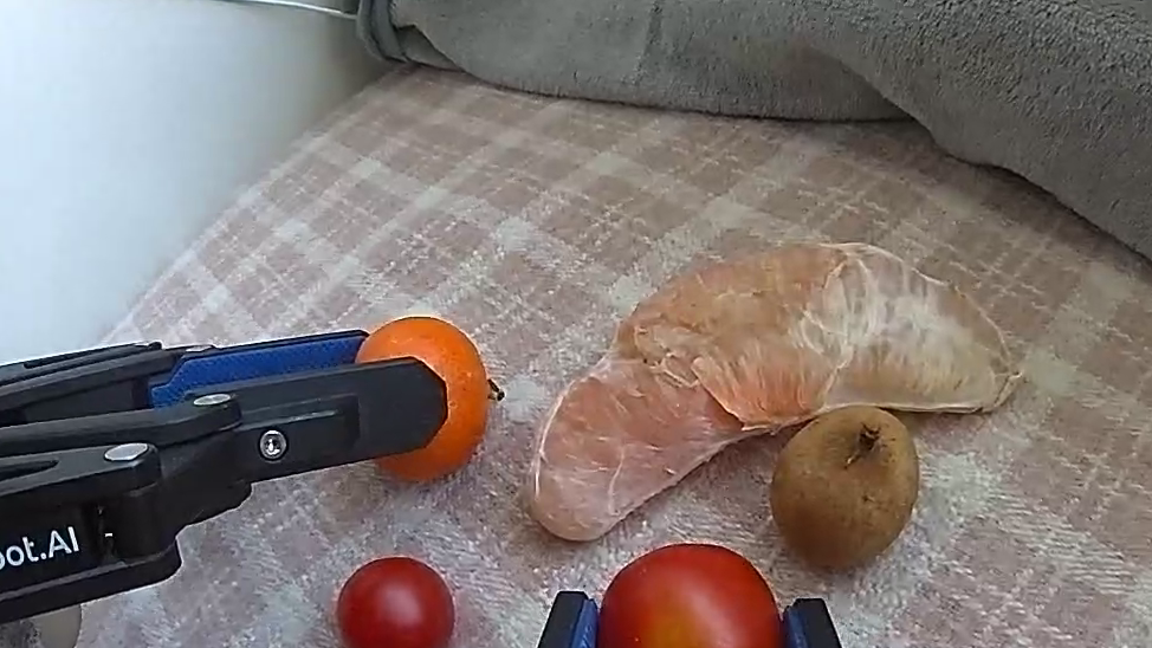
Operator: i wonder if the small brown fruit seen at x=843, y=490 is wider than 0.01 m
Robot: yes
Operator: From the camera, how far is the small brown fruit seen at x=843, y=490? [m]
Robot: Its depth is about 0.121 m.
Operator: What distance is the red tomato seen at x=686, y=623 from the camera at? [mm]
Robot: Roughly 110 mm from the viewpoint.
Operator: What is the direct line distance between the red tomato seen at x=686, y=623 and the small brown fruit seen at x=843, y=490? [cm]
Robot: Looks like 3.5 cm.
